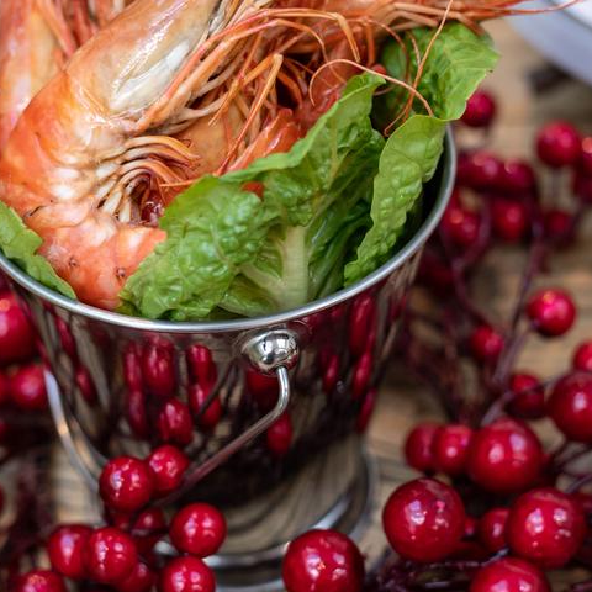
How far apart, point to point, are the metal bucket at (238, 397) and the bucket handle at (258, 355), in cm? 1.9
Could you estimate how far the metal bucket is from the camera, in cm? 39.4
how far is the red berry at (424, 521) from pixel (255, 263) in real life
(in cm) 6.2
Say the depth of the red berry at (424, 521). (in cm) 39.4
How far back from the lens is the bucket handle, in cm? 37.8
